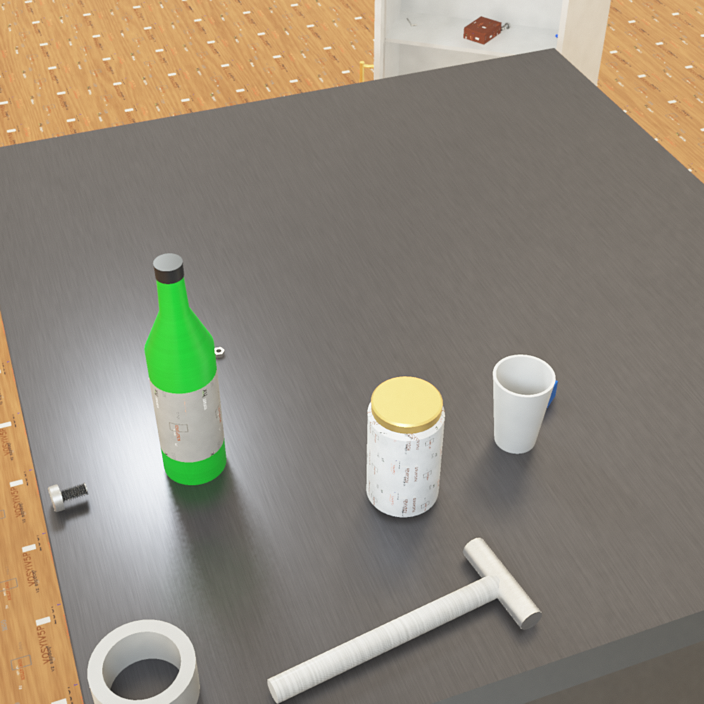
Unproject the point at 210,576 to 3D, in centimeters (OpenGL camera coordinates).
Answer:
(-15.4, -24.5, -120.7)

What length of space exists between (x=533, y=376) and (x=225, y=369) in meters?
0.406

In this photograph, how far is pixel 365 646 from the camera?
1.113m

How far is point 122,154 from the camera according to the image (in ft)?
6.063

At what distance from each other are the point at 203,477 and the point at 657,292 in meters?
0.711

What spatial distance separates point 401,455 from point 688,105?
2980mm

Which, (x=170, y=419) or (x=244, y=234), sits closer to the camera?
(x=170, y=419)

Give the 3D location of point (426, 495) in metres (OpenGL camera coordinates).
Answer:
(0.085, -0.163, -1.251)

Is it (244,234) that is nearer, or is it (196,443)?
(196,443)

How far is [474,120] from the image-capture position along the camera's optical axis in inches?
76.20

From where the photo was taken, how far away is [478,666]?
1124mm

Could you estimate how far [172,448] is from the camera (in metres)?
1.269

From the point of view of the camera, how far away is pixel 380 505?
1263 mm

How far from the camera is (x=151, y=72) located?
3.957 meters

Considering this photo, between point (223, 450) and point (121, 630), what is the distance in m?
0.275

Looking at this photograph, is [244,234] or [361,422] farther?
[244,234]

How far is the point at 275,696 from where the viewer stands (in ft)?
3.554

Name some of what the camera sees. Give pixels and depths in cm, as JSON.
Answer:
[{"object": "jar", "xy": [404, 446], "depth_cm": 118.4}, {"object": "bottle", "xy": [184, 382], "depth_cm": 119.4}]
